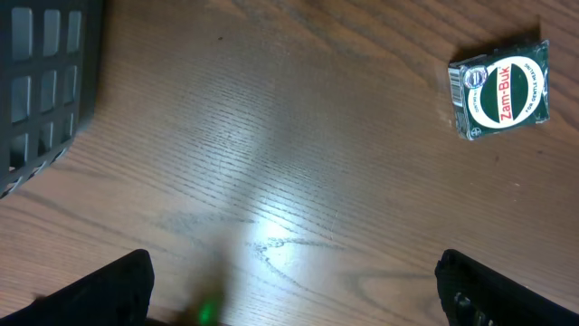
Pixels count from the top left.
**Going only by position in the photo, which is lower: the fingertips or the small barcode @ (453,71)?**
the fingertips

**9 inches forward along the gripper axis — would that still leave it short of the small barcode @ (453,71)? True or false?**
false

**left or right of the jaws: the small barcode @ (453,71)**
right

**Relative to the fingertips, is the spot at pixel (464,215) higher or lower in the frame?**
higher

